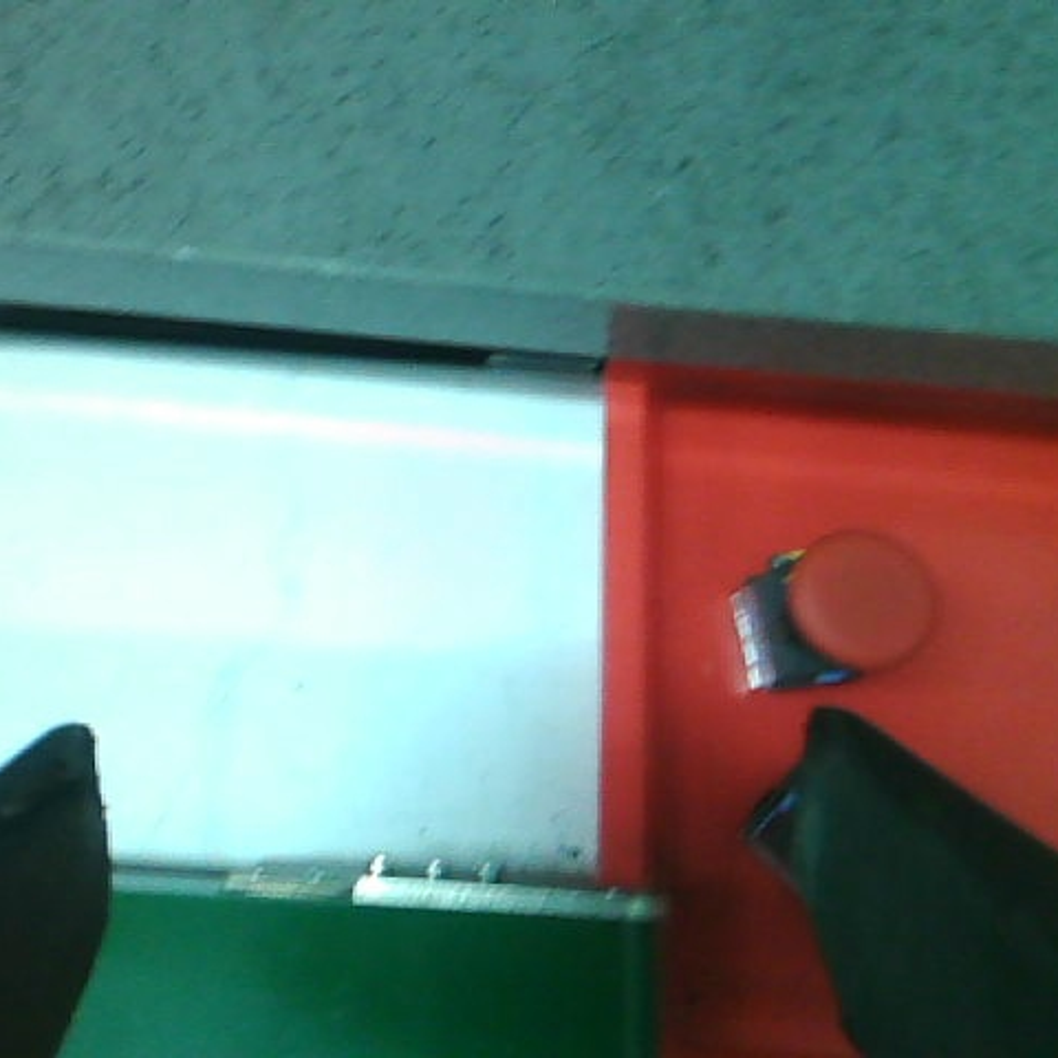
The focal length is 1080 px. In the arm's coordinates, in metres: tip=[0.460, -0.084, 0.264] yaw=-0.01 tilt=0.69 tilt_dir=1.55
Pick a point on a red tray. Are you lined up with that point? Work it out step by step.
Red tray: pixel (1023, 501)
Where the gripper would land if it went straight down: (465, 855)
Gap right in the image ≈ 0.194 m
Gap up in the image ≈ 0.114 m
Image right, in the arm's axes = (cos(yaw), sin(yaw)) = (cos(-0.01), sin(-0.01)) = (1.000, -0.010)
Image up, in the arm's axes = (-sin(yaw), cos(yaw)) = (0.010, 1.000)
Move = gap right * image right + gap up * image up = 0.194 * (1.000, -0.010) + 0.114 * (0.010, 1.000) = (0.195, 0.112) m
Target = tip + move = (0.460, -0.084) + (0.195, 0.112) = (0.655, 0.028) m
Length of the move = sqrt(0.195^2 + 0.112^2) = 0.225 m
Lined up (within 0.02 m)? 0.225 >= 0.02, so no
